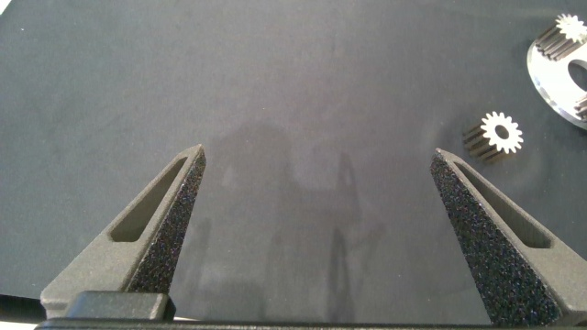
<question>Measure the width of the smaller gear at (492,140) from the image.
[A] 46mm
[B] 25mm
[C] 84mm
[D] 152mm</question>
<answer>[A]</answer>
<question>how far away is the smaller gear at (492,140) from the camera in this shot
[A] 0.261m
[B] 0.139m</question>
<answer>[A]</answer>
